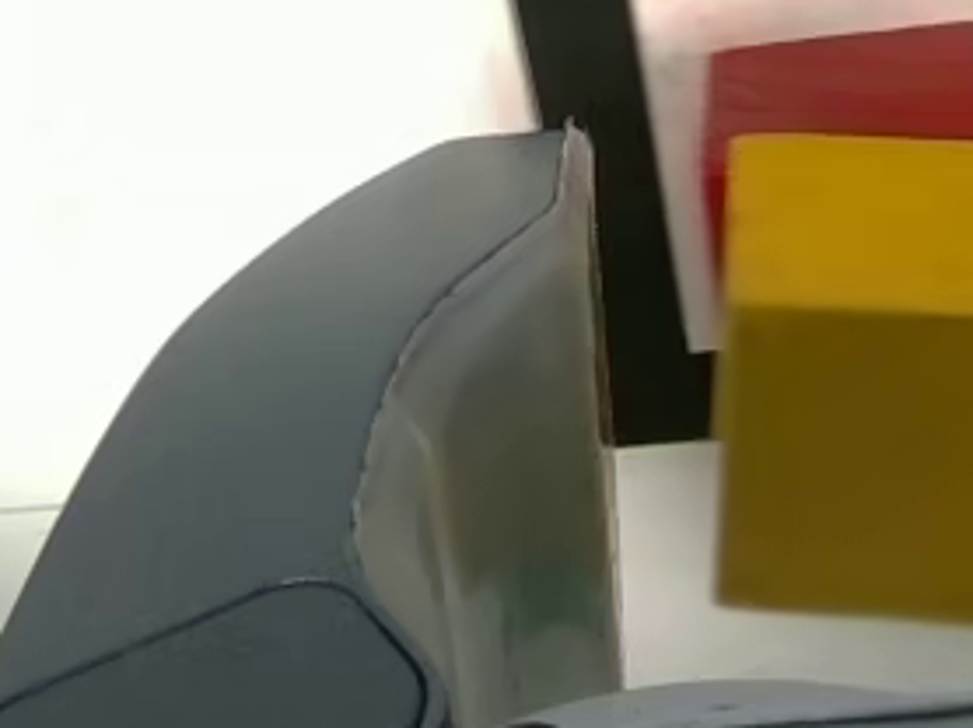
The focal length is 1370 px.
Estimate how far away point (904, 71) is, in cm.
18.4
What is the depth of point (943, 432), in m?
0.134
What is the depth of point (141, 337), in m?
0.237
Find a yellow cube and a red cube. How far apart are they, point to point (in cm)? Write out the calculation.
Yellow cube: at (946, 330), depth ≈ 12.9 cm
Red cube: at (929, 78), depth ≈ 18.1 cm
Offset in the image plane ≈ 3.3 cm
Depth offset = 18.1 − 12.9 = 5.2 cm
Straight-line distance = √(offset in the image plane² + depth offset²) = √(3.3² + 5.2²) = 6.2 cm
